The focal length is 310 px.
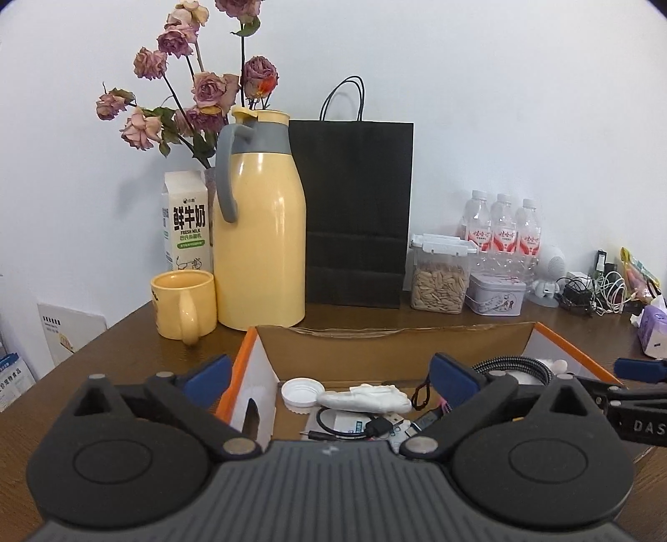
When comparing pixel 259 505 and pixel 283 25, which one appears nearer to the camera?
pixel 259 505

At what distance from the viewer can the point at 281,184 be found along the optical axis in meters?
0.40

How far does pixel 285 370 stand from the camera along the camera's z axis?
307mm

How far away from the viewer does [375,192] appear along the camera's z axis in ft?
1.67

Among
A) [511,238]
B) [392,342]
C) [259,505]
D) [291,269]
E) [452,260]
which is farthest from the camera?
[511,238]

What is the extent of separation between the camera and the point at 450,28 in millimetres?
489

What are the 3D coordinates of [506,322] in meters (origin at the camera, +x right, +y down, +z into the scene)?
(0.319, 0.078, 0.498)

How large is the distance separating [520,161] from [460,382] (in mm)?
660

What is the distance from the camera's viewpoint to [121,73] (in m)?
0.56

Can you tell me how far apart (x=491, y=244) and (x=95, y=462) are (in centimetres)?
66.0

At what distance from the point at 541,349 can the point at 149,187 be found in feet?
2.72

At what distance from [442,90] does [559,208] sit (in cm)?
38.5

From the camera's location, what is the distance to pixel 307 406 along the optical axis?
267mm

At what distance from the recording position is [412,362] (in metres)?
0.32

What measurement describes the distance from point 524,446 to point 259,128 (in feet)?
1.41

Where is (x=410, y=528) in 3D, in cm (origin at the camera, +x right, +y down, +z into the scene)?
(1.3, 4.0, 3.7)

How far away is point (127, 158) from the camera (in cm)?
62.6

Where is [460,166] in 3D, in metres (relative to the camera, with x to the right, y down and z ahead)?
(0.271, -0.236, 0.582)

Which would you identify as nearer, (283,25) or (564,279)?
(283,25)

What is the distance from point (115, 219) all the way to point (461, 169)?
2.798 feet

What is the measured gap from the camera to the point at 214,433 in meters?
0.06

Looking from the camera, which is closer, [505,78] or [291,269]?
[291,269]

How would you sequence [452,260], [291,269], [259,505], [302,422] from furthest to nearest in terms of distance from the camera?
1. [452,260]
2. [291,269]
3. [302,422]
4. [259,505]
